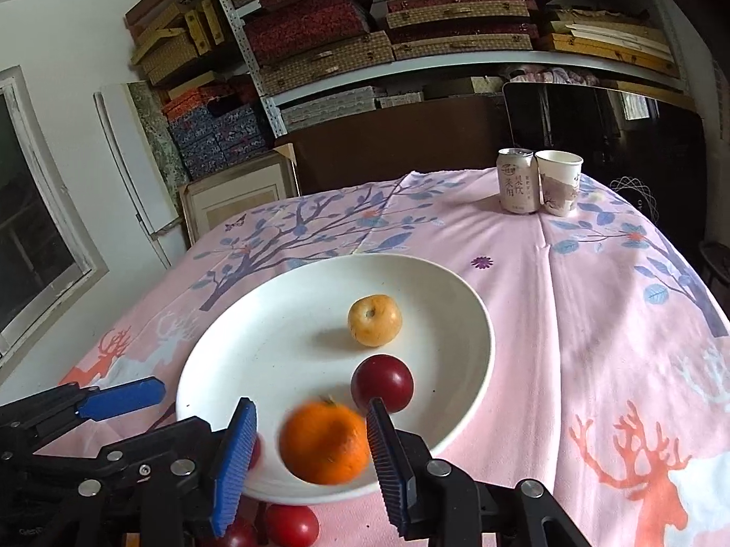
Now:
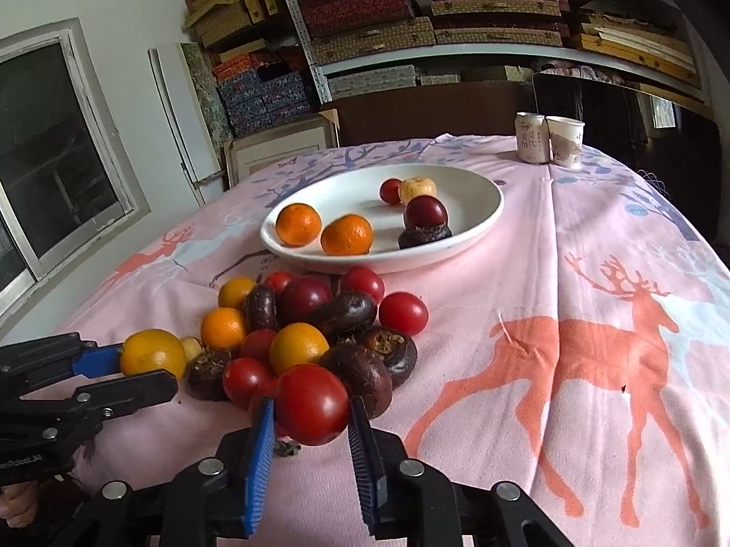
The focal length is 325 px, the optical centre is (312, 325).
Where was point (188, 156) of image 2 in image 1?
[142, 206]
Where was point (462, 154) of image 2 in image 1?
[433, 206]
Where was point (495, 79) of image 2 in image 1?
[462, 93]
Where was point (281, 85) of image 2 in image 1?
[233, 121]
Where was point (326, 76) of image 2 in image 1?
[279, 107]
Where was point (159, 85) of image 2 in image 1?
[106, 132]
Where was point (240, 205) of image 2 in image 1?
[177, 300]
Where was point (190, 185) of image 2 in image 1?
[147, 237]
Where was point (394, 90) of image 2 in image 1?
[352, 116]
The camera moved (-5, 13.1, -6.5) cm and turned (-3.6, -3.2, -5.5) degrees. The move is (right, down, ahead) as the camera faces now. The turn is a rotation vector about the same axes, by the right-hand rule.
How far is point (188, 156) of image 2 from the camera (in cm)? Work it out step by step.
In image 1: (142, 206)
Lens distortion: too large to triangulate
Estimated depth ≈ 141.8 cm
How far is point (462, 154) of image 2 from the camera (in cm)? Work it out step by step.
In image 1: (433, 206)
Lens distortion: too large to triangulate
Estimated depth ≈ 51.4 cm
